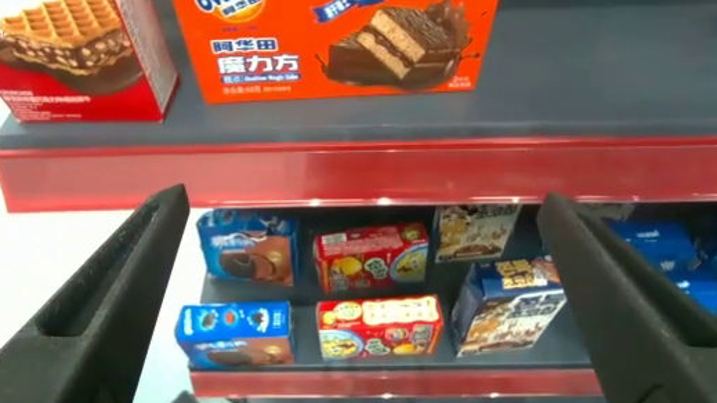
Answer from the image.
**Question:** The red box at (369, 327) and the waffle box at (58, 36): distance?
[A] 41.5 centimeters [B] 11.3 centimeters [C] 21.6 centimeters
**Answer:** A

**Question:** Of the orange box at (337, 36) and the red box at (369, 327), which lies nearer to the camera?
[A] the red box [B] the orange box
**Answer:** B

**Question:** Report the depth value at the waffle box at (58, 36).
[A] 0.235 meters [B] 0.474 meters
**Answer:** A

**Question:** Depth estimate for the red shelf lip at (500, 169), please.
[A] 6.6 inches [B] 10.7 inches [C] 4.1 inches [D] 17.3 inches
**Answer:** B

